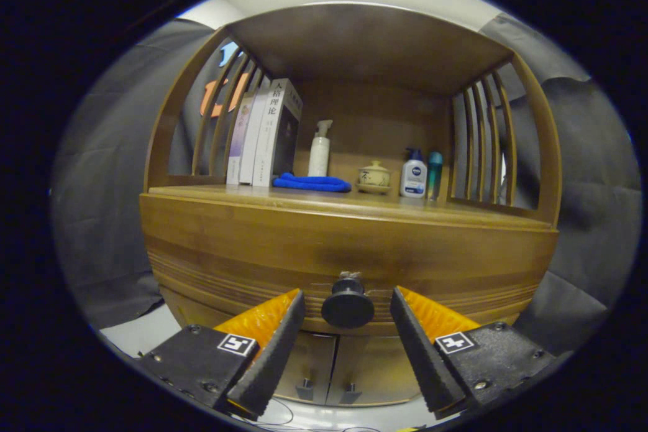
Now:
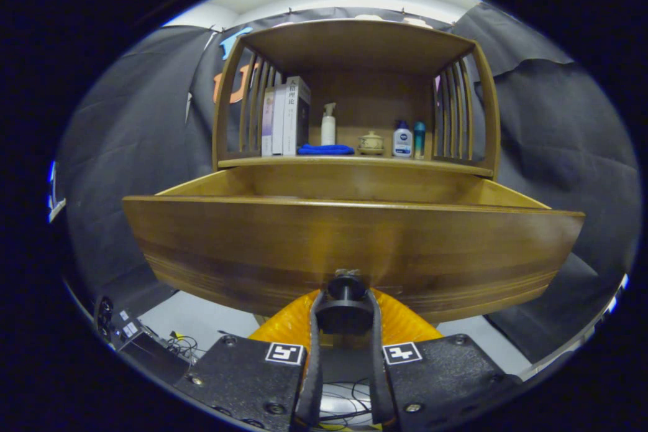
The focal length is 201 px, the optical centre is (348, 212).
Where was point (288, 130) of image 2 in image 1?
[263, 151]
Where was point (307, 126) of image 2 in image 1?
[293, 149]
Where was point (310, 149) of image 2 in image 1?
[291, 181]
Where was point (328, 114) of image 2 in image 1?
[321, 134]
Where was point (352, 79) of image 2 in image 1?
[356, 93]
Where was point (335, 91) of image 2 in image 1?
[334, 107]
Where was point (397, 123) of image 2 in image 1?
[408, 152]
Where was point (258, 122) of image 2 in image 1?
[228, 137]
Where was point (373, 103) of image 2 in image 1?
[380, 125]
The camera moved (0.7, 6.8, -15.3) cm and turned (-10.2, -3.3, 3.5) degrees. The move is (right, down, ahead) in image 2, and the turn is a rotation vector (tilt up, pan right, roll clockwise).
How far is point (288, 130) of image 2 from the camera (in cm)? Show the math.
In image 1: (263, 151)
Lens distortion: too large to triangulate
Depth by eye ≈ 47.0 cm
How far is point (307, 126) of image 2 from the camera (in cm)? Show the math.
In image 1: (293, 149)
Lens distortion: too large to triangulate
Depth by eye ≈ 58.8 cm
